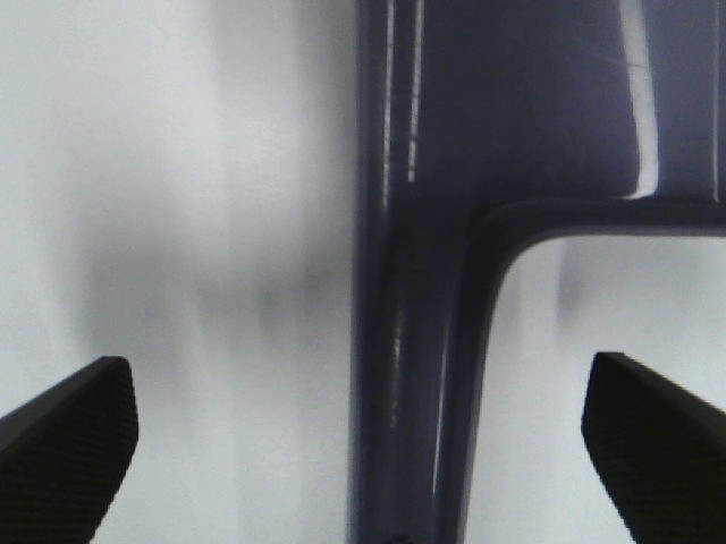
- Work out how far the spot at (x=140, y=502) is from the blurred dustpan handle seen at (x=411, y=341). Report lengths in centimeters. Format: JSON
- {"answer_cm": 10.2}
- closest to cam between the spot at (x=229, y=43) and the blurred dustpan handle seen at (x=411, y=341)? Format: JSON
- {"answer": "spot at (x=229, y=43)"}
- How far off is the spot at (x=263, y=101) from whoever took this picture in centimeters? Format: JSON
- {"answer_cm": 13.8}
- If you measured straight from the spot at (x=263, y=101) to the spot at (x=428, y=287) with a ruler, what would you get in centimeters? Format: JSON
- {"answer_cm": 6.5}
